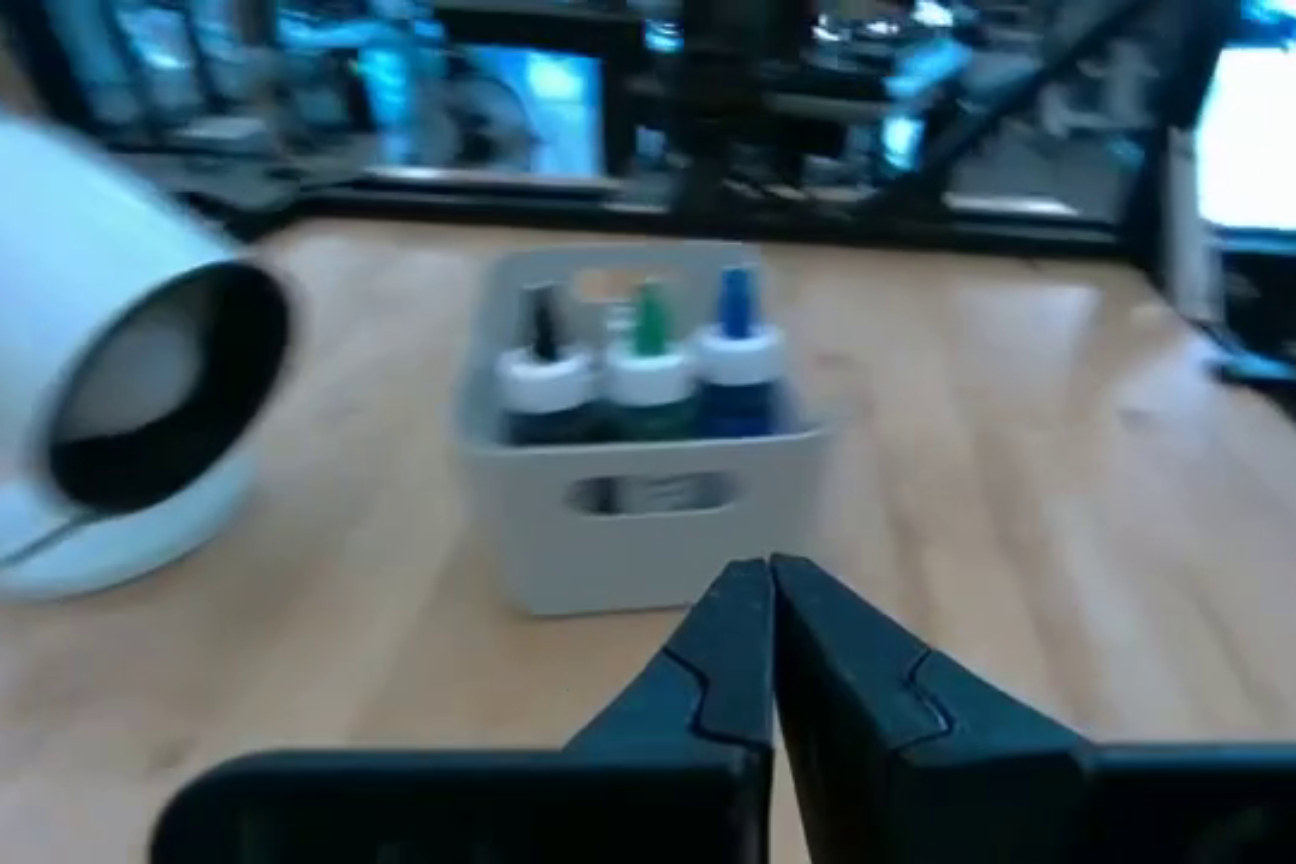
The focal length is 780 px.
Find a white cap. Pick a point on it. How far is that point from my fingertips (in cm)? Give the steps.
Where the fingertips would meet: at (762, 579), depth: about 11.0 cm
White cap: at (548, 387), depth: about 25.5 cm
Forward = object depth - fingertip depth = 25.5 - 11.0 = 14.5 cm
Right of the fingertips: about -5.6 cm
Down from the fingertips: about -3.7 cm
Straight-line distance = sqrt(forward^2 + right^2 + down^2) = sqrt(14.5^2 + (-5.6)^2 + (-3.7)^2) = 16.0 cm
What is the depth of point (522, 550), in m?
0.269
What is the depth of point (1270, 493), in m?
0.371
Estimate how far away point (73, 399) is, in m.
0.260
